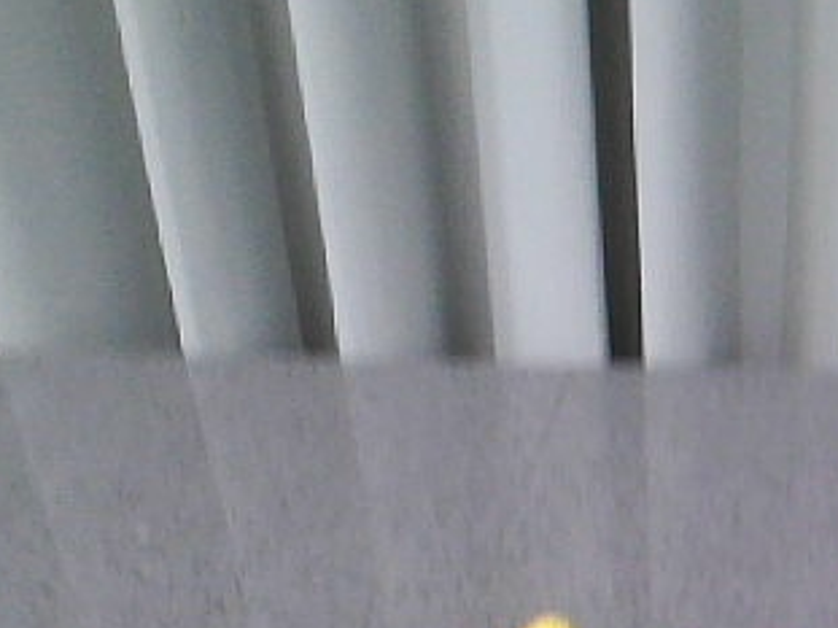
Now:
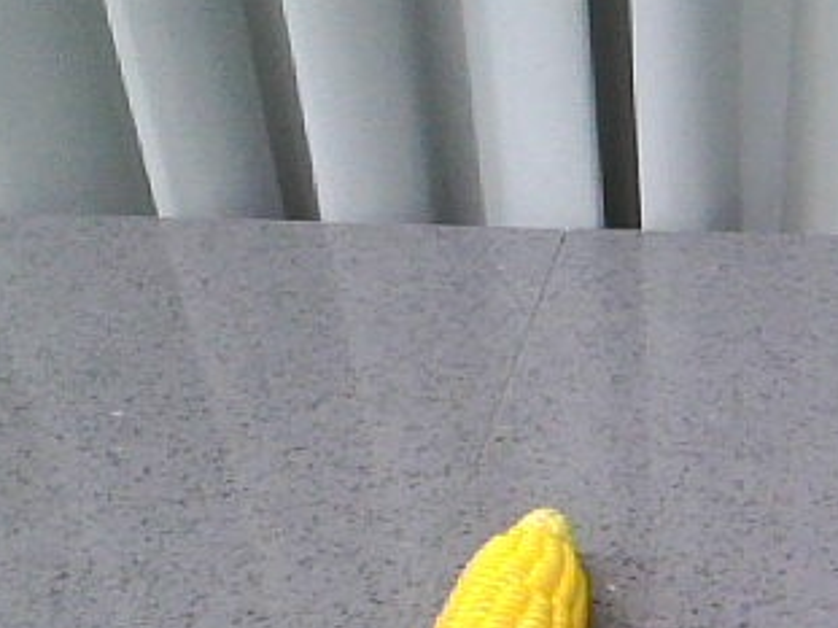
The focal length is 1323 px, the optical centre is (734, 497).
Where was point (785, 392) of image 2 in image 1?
[782, 512]
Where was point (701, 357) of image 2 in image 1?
[703, 480]
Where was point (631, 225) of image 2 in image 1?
[635, 358]
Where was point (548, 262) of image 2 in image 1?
[556, 394]
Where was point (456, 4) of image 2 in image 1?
[475, 157]
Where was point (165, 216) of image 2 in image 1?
[189, 348]
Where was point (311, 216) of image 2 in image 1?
[330, 350]
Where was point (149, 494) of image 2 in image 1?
[172, 608]
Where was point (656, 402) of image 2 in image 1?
[659, 522]
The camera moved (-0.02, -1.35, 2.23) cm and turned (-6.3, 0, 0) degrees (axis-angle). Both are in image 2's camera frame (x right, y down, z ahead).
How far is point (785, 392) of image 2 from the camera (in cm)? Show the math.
Same point in image 1: (782, 512)
Lens distortion: small
Corrected for the turn = (782, 512) rotated by (6.3, 0, 0) degrees = (782, 366)
Disparity in y = 366 - 392 = -26 px
Pixels from centre = 366 - 497 = -131 px
Depth = (focal length × move down - pixels from centre × move ahead) / disparity = (1323 × (-1.35) - (-131) × 2.23) / (-26) = (-1786.05 - (-292.13)) / (-26) = -1493.92 / (-26) = 57.5 cm
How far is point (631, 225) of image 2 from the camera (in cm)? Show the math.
Same point in image 1: (635, 358)
Lens distortion: small
Corrected for the turn = (635, 358) rotated by (6.3, 0, 0) degrees = (633, 209)
Disparity in y = 209 - 225 = -16 px
Pixels from centre = 209 - 497 = -288 px
Depth = (focal length × move down - pixels from centre × move ahead) / disparity = (1323 × (-1.35) - (-288) × 2.23) / (-16) = (-1786.05 - (-642.24)) / (-16) = -1143.81 / (-16) = 71.5 cm
